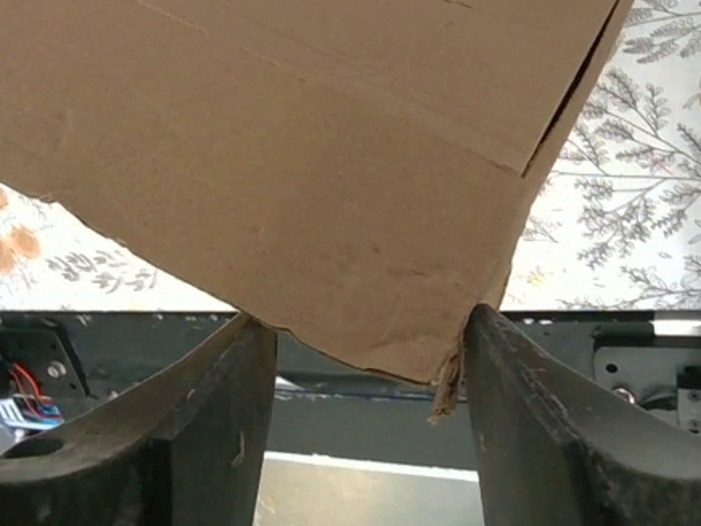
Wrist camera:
camera to the spot at pixel (259, 525) distance pls
Answer:
58.7 centimeters
How far is the spot at pixel (323, 390) from where the picture was taken?
Answer:
48.4 centimeters
Is it the spot at pixel (447, 351) or the spot at pixel (122, 341) that's closer to the camera?
Answer:
the spot at pixel (447, 351)
